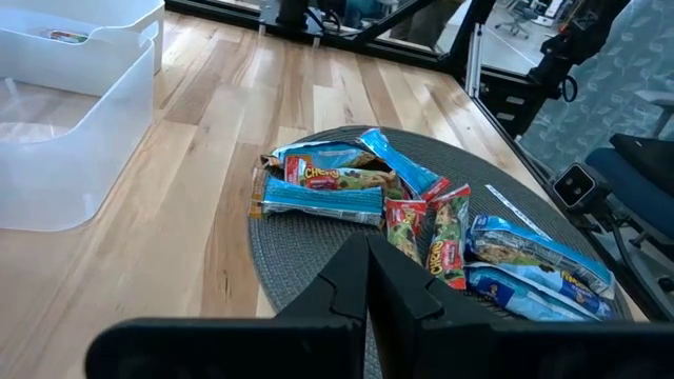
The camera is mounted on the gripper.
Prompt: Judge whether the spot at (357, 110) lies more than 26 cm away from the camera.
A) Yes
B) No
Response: A

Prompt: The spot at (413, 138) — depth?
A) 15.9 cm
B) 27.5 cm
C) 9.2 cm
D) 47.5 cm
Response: D

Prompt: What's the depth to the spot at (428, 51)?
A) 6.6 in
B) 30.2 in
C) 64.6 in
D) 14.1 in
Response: B

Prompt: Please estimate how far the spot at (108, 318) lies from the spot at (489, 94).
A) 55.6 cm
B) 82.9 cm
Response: B

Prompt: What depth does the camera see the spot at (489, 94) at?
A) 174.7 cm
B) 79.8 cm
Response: B

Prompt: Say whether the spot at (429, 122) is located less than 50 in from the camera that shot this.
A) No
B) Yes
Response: B

